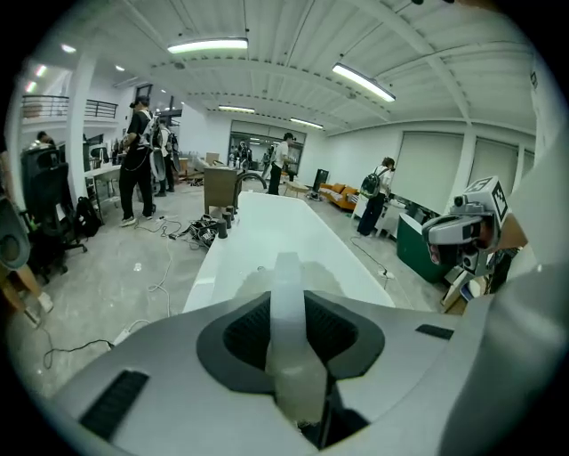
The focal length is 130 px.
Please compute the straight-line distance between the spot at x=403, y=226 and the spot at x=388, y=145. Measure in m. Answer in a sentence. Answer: distance from the spot at x=403, y=226 to the spot at x=388, y=145 is roughly 2.5 metres
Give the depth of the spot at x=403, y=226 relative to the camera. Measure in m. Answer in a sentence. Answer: The distance between the camera and the spot at x=403, y=226 comes out to 1.8 metres.
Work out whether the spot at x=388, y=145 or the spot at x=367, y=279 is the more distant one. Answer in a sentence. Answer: Comparing the spot at x=367, y=279 and the spot at x=388, y=145, the more distant object is the spot at x=388, y=145.
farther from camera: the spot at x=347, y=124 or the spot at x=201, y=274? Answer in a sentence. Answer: Between the spot at x=347, y=124 and the spot at x=201, y=274, the one lying at greater depth is the spot at x=347, y=124.
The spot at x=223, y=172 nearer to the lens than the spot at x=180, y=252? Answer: No.
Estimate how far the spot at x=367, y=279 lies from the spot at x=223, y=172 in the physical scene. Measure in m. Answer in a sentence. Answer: The estimated distance from the spot at x=367, y=279 to the spot at x=223, y=172 is 1.9 metres.
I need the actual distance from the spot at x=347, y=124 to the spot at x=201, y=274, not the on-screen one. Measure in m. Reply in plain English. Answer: Straight-line distance, the spot at x=347, y=124 to the spot at x=201, y=274: 5.7 metres.
